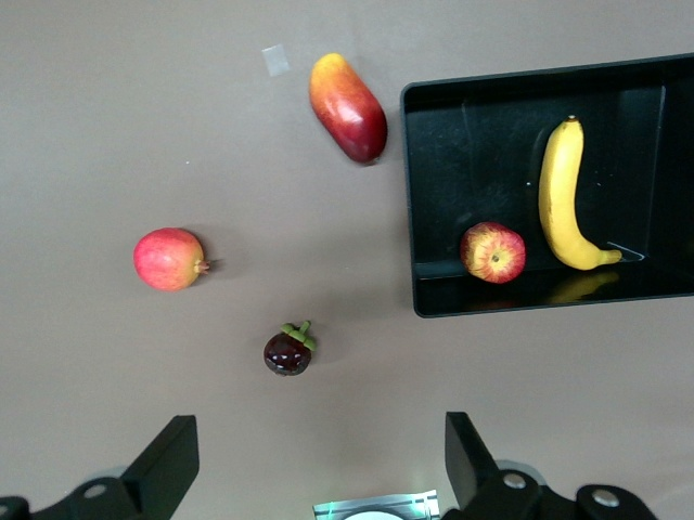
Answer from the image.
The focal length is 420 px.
the dark purple fruit left-right offset from the fingertips - 6.8 cm left
the oblong red-yellow mango sideways correction - 0.8 cm right
remaining fingertip advance to the dark purple fruit - 36.2 cm
gripper line to the oblong red-yellow mango, vertical (wrist cam) - 20.1 cm up
TCP approach offset of the oblong red-yellow mango - 29.3 cm
